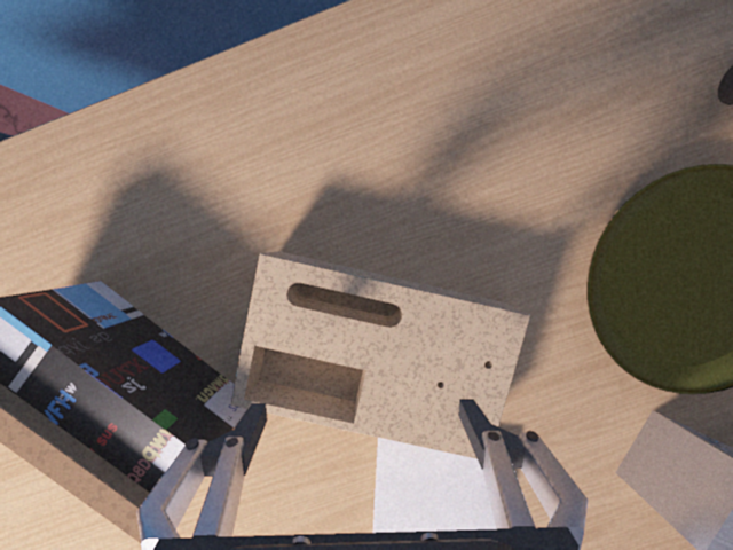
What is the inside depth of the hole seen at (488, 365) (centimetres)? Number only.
0.5
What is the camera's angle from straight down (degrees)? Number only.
6
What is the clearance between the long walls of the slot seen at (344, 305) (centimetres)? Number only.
1.4
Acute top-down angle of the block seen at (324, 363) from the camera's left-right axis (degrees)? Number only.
13
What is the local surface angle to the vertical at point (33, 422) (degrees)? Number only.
10
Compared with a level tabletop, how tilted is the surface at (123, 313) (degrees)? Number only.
90
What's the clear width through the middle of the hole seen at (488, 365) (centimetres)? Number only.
0.5
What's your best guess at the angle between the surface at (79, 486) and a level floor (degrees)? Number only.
11
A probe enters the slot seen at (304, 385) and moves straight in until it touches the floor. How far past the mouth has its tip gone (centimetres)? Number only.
2.6
